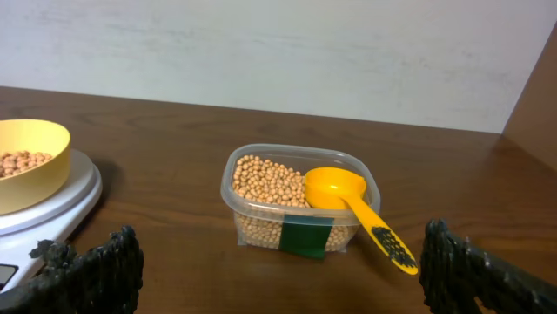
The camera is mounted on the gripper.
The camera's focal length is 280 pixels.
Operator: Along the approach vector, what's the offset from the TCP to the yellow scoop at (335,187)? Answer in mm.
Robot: Approx. 188 mm
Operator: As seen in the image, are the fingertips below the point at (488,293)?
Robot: No
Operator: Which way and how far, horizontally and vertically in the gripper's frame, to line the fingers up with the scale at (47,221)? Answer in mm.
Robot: Left by 222 mm, down by 99 mm
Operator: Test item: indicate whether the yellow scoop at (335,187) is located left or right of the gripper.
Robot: Right
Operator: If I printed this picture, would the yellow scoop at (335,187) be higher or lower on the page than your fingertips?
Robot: Higher
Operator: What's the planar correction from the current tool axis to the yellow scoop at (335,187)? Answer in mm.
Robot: Right by 62 mm, down by 84 mm
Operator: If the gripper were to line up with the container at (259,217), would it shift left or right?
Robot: Left
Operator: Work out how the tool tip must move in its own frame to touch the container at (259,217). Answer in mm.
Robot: Left by 15 mm, down by 86 mm, forward by 137 mm
